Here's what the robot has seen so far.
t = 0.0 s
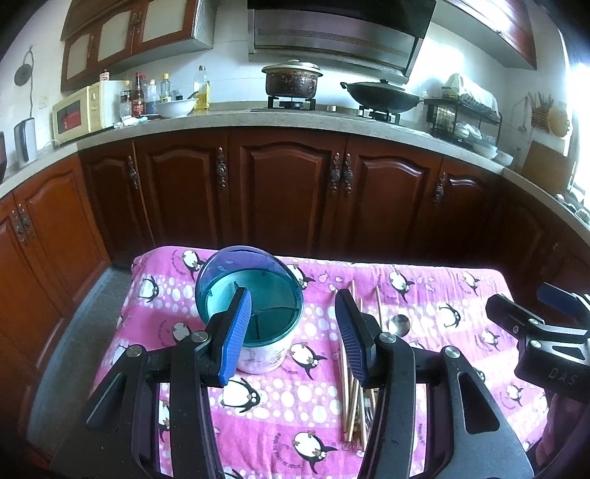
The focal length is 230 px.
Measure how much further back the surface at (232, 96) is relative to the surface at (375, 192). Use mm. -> 262 mm.
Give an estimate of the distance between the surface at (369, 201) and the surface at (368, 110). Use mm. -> 469 mm.
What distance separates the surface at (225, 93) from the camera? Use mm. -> 1042 mm.
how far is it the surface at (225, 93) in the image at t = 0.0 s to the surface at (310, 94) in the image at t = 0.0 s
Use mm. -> 563 mm.
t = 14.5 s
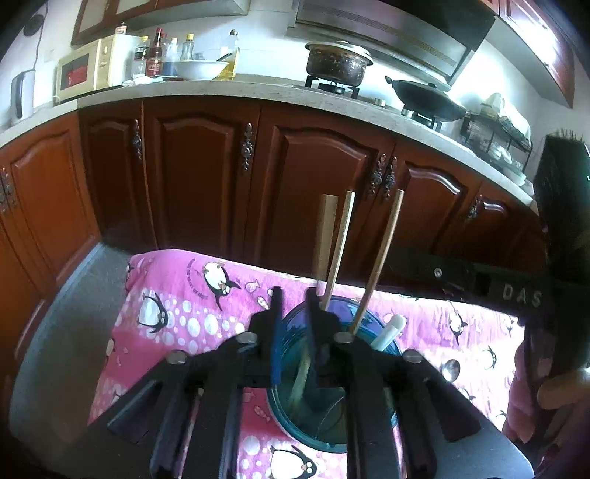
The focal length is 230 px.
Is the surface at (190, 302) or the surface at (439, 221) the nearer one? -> The surface at (190, 302).
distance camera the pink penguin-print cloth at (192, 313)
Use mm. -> 257 mm.
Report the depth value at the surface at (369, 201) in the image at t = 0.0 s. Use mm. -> 816 mm.
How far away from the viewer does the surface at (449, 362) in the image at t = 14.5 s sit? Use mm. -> 267 mm.
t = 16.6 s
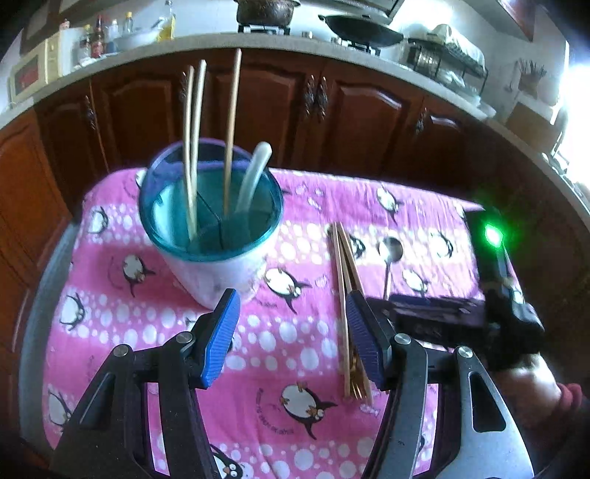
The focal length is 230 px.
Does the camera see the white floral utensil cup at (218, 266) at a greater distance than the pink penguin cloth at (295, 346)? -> No.
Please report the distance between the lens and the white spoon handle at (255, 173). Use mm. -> 199 mm.
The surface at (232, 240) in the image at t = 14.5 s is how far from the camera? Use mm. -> 837 mm.
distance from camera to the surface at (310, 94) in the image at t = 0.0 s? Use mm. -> 782 mm.
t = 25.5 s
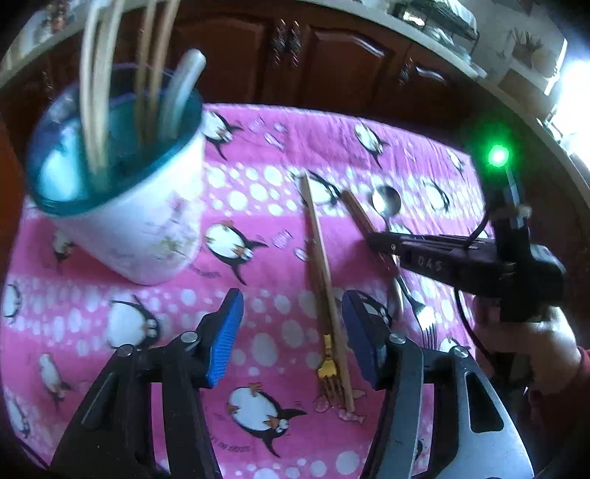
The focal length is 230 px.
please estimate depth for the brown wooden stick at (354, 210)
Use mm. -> 242 mm.
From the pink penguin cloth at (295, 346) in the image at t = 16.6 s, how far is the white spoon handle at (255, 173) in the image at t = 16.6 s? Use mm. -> 175 mm.
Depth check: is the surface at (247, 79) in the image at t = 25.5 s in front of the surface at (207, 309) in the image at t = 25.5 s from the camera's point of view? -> No.
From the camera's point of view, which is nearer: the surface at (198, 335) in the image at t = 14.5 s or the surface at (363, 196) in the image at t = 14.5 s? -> The surface at (198, 335) in the image at t = 14.5 s.
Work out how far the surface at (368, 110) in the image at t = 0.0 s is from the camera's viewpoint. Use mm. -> 889 mm.
